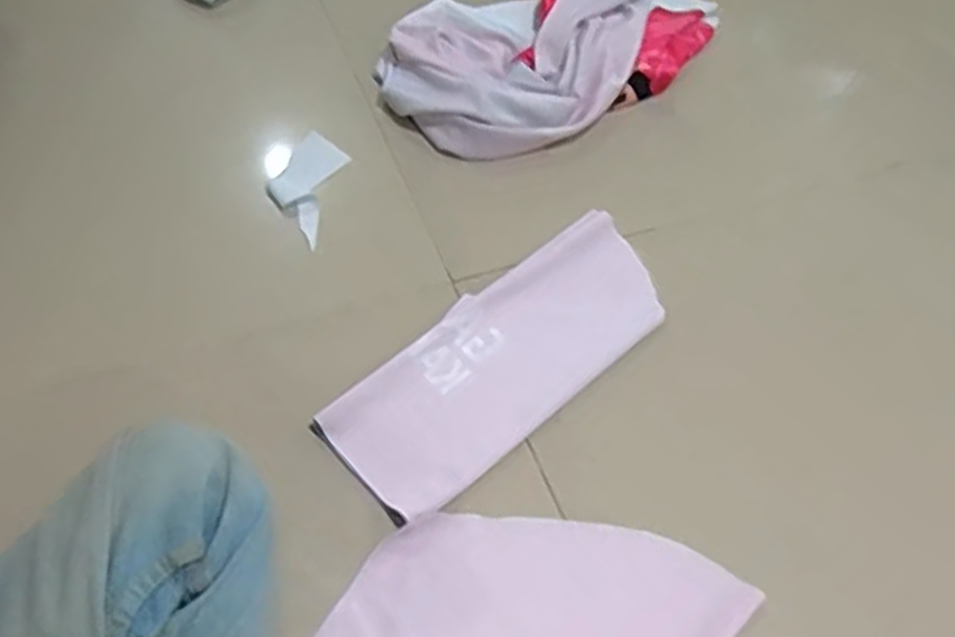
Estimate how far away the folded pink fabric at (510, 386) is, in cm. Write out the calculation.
Edges: (357, 479), (638, 254)
Actual size ~ 27.1 cm
Size in pixels = sqrt((638 - 357)**2 + (479 - 254)**2) = 360 px
Focal length ~ 840 px
Depth = focal length * actual size / size in pixels = 840 * 27.1 / 360 = 63.2 cm
